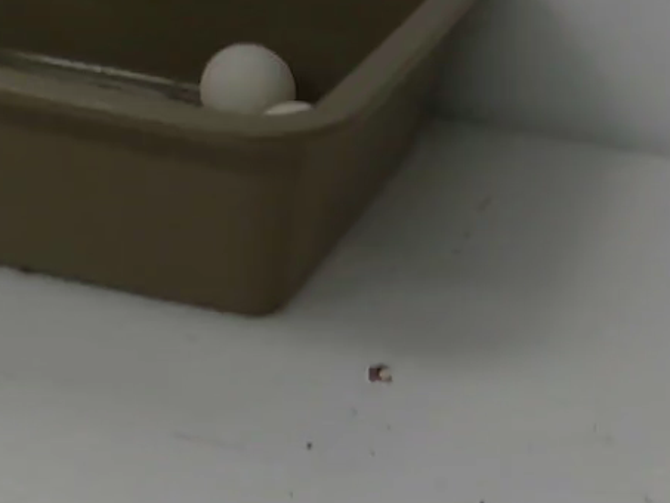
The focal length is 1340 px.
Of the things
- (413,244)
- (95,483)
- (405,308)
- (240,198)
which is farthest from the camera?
(413,244)

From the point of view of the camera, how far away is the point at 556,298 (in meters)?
0.49

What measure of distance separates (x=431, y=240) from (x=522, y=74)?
0.12m

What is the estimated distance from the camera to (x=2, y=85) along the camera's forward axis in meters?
0.43

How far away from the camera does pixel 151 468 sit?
1.337 feet

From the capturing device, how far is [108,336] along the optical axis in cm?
46.9

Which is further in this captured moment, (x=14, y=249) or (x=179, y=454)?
(x=14, y=249)

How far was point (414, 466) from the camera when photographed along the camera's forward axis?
40.7 centimetres

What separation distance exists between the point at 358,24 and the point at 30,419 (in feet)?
0.83

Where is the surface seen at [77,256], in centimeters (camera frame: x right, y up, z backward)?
(-8.9, -0.2, -48.6)

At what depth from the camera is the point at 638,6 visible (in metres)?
0.57

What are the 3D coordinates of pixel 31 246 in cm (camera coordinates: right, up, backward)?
(-10.5, 0.1, -49.1)

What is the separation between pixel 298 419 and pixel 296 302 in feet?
0.23

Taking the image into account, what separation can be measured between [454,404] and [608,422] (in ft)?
0.17

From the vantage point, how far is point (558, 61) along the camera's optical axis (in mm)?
600

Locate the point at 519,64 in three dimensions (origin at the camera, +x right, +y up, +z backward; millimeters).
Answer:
(84, 85, -607)

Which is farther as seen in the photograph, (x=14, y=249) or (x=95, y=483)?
(x=14, y=249)

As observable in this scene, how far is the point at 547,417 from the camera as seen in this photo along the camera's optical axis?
42.9 centimetres

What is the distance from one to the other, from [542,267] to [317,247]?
0.291ft

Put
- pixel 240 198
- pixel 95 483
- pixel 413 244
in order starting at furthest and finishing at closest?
pixel 413 244
pixel 240 198
pixel 95 483

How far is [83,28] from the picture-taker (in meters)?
0.66

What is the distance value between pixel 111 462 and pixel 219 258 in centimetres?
8.2

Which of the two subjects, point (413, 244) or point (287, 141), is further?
point (413, 244)
